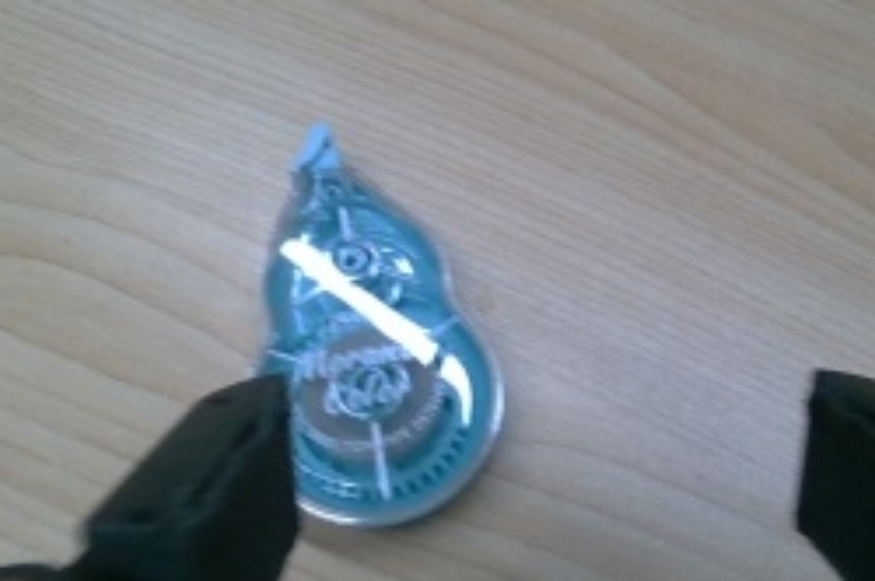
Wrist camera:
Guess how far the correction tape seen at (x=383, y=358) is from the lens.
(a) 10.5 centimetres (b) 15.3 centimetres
(b)

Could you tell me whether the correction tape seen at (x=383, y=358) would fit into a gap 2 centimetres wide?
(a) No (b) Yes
(a)

